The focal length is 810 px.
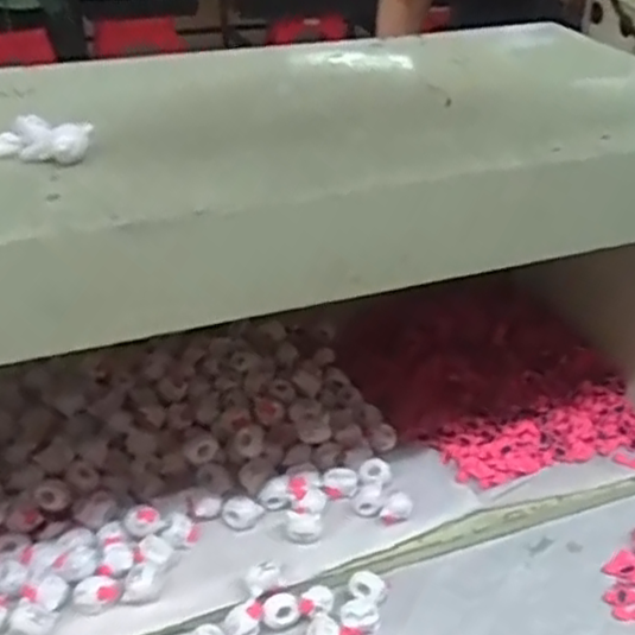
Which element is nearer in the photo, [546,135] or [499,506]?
[546,135]

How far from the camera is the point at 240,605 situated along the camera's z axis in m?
0.518

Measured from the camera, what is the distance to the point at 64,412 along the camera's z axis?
0.639 m

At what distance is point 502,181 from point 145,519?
0.323 m

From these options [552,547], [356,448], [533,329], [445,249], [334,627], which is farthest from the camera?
[533,329]

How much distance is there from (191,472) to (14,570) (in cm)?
13.8

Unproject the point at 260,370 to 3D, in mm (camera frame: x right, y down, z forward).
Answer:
(-47, 46, 691)

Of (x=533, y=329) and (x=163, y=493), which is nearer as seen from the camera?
(x=163, y=493)

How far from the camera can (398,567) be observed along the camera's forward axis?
553 mm

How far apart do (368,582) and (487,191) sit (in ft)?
0.901

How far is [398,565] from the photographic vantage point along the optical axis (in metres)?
0.555

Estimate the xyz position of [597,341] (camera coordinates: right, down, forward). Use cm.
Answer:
(24.4, 2.1, 68.4)

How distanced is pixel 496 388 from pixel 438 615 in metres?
0.222

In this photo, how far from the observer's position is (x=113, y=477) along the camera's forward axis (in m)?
0.608

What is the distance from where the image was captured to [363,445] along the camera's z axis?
63.1 cm

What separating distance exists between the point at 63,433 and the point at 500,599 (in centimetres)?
34.4

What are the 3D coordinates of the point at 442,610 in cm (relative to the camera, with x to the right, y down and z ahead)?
(8.3, 19.4, 51.9)

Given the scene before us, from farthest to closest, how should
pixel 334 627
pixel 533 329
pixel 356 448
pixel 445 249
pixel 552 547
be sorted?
pixel 533 329 → pixel 356 448 → pixel 552 547 → pixel 334 627 → pixel 445 249

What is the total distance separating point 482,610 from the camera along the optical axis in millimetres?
522

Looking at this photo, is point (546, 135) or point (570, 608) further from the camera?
point (570, 608)

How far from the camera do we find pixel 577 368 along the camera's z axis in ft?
2.269

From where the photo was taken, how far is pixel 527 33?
690 millimetres

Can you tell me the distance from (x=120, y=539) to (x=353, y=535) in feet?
0.528
